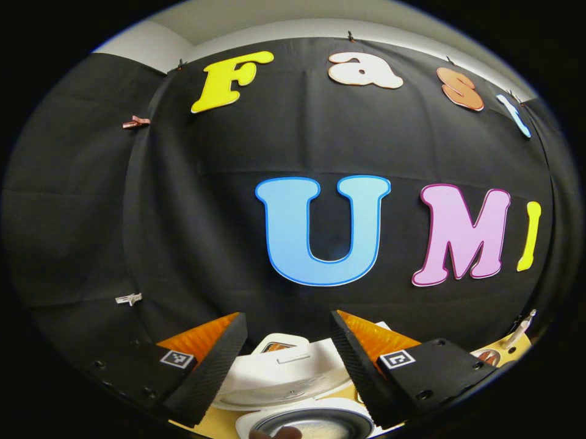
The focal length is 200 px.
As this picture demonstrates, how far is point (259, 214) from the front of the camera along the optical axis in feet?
1.62

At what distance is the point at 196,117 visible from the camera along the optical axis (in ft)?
1.76

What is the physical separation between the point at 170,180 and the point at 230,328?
0.60 m

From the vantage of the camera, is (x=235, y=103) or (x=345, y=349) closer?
(x=345, y=349)

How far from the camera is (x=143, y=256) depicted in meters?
0.53

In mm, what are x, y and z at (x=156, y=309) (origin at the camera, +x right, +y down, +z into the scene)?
(-500, 375, 515)

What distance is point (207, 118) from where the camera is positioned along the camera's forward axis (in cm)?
52.8

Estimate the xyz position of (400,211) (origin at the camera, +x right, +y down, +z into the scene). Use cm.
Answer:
(25.5, -2.2, 41.6)

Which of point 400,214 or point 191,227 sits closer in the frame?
point 400,214

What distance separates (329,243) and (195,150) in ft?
1.71

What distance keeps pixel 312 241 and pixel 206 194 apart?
33.9 centimetres

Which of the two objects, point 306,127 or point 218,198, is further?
point 218,198

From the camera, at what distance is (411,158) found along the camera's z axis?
1.329 ft

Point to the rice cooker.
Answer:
(290,390)

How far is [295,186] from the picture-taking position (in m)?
0.47

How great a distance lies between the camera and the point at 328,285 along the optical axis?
451 mm

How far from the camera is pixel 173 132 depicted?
53.7 centimetres

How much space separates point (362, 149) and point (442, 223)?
0.29 metres
